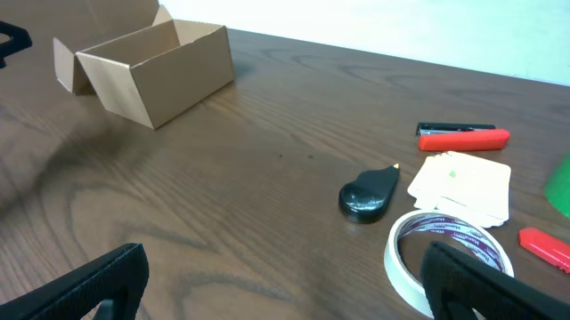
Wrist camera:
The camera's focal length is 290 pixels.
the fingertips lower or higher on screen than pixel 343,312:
higher
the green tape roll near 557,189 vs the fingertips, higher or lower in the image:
higher
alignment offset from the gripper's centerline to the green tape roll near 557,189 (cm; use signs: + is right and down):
27, 8
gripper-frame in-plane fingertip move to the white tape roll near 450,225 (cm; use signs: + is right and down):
15, 9
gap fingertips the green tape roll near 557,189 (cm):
33
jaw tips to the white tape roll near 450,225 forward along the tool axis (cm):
14
